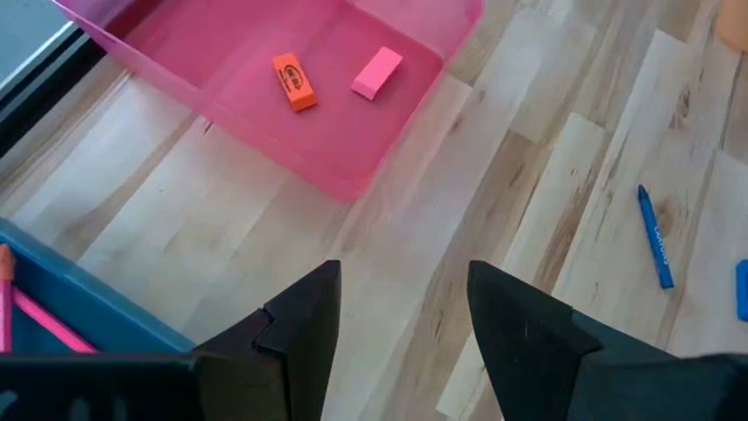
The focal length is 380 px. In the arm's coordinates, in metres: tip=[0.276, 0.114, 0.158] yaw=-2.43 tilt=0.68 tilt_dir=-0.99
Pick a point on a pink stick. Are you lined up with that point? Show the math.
Pink stick: pixel (48, 328)
Going straight down, the gripper lands at: (367, 316)
Offset right in the image ≈ -0.208 m
Offset up in the image ≈ -0.009 m
Image right, in the arm's axes = (cos(yaw), sin(yaw)) = (cos(-2.43), sin(-2.43)) = (-0.757, -0.653)
Image up, in the arm's axes = (-sin(yaw), cos(yaw)) = (0.653, -0.757)
Move = offset right × image right + offset up × image up = -0.208 × (-0.757, -0.653) + (-0.009) × (0.653, -0.757) = (0.152, 0.143) m
New position = tip + move = (0.276, 0.114) + (0.152, 0.143) = (0.428, 0.257) m
Length of the move = √(0.152² + 0.143²) = 0.209 m
Lined up (within 0.02 m)? 0.209 ≥ 0.02, so no
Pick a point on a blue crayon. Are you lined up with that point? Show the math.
Blue crayon: pixel (655, 234)
Going straight down, the gripper lands at: (367, 316)
Offset right in the image ≈ 0.241 m
Offset up in the image ≈ 0.065 m
Image right, in the arm's axes = (cos(yaw), sin(yaw)) = (cos(-2.43), sin(-2.43)) = (-0.757, -0.653)
Image up, in the arm's axes = (-sin(yaw), cos(yaw)) = (0.653, -0.757)
Move = offset right × image right + offset up × image up = 0.241 × (-0.757, -0.653) + 0.065 × (0.653, -0.757) = (-0.140, -0.207) m
New position = tip + move = (0.276, 0.114) + (-0.140, -0.207) = (0.136, -0.093) m
Length of the move = √((-0.140)² + (-0.207)²) = 0.250 m
Lined up (within 0.02 m)? 0.250 ≥ 0.02, so no
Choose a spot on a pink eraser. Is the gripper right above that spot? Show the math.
Pink eraser: pixel (374, 71)
Going straight down, the gripper lands at: (367, 316)
Offset right in the image ≈ 0.004 m
Offset up in the image ≈ 0.202 m
Image right, in the arm's axes = (cos(yaw), sin(yaw)) = (cos(-2.43), sin(-2.43)) = (-0.757, -0.653)
Image up, in the arm's axes = (-sin(yaw), cos(yaw)) = (0.653, -0.757)
Move = offset right × image right + offset up × image up = 0.004 × (-0.757, -0.653) + 0.202 × (0.653, -0.757) = (0.129, -0.156) m
New position = tip + move = (0.276, 0.114) + (0.129, -0.156) = (0.405, -0.042) m
Length of the move = √(0.129² + (-0.156)²) = 0.202 m
Lined up (within 0.02 m)? 0.202 ≥ 0.02, so no
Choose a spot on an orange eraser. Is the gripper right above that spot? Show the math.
Orange eraser: pixel (296, 81)
Going straight down, the gripper lands at: (367, 316)
Offset right in the image ≈ -0.061 m
Offset up in the image ≈ 0.187 m
Image right, in the arm's axes = (cos(yaw), sin(yaw)) = (cos(-2.43), sin(-2.43)) = (-0.757, -0.653)
Image up, in the arm's axes = (-sin(yaw), cos(yaw)) = (0.653, -0.757)
Move = offset right × image right + offset up × image up = -0.061 × (-0.757, -0.653) + 0.187 × (0.653, -0.757) = (0.168, -0.102) m
New position = tip + move = (0.276, 0.114) + (0.168, -0.102) = (0.444, 0.012) m
Length of the move = √(0.168² + (-0.102)²) = 0.197 m
Lined up (within 0.02 m)? 0.197 ≥ 0.02, so no
